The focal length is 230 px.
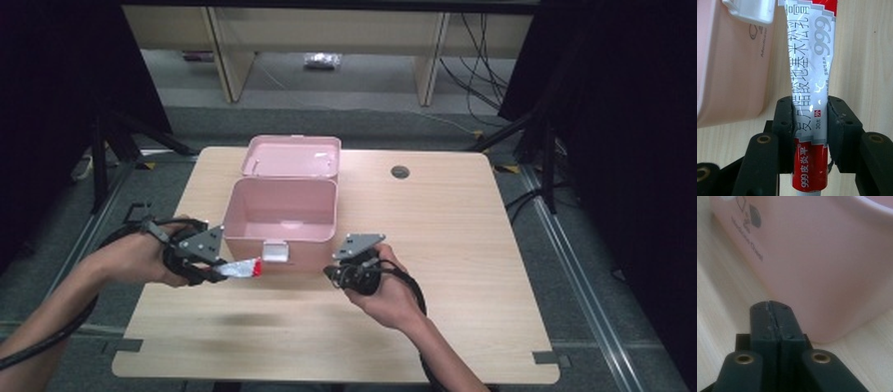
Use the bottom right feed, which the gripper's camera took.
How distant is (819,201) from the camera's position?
0.361 ft

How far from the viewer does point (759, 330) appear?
8.2cm

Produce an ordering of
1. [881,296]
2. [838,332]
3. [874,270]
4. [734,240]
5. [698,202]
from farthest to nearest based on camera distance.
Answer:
[698,202] > [734,240] > [838,332] > [881,296] > [874,270]

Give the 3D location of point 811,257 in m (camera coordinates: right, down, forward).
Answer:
(0.009, -0.020, 0.137)

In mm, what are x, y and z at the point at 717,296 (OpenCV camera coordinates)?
(-70, 2, 204)

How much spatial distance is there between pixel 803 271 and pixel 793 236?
0.02m

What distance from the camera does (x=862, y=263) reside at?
11.5cm

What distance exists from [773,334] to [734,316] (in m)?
0.12

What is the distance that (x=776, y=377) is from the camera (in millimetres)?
78

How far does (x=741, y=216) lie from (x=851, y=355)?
14.3 cm

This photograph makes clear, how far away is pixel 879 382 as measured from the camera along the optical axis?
19.1 centimetres

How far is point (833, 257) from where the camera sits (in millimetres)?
123

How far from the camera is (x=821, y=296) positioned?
151mm

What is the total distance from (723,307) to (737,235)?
0.07 m

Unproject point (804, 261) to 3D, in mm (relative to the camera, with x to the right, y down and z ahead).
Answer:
(5, -19, 144)

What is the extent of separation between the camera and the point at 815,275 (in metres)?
0.14

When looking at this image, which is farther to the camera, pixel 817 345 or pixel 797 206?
pixel 817 345

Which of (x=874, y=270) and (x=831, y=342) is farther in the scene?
(x=831, y=342)

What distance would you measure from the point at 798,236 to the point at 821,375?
9.0 centimetres

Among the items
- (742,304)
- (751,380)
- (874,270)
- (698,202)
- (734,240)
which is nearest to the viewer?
(751,380)

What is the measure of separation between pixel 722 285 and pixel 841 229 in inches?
5.36

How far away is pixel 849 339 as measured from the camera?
0.21 m

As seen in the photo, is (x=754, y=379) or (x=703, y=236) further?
(x=703, y=236)
